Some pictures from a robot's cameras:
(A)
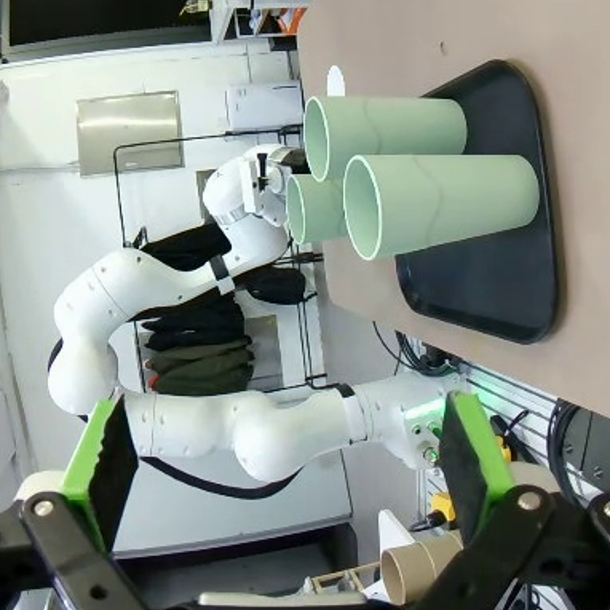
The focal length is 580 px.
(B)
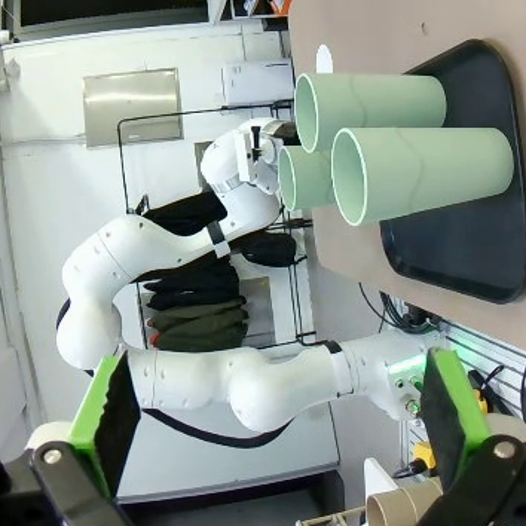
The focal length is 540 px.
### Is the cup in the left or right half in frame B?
Right

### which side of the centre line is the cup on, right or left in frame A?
Right

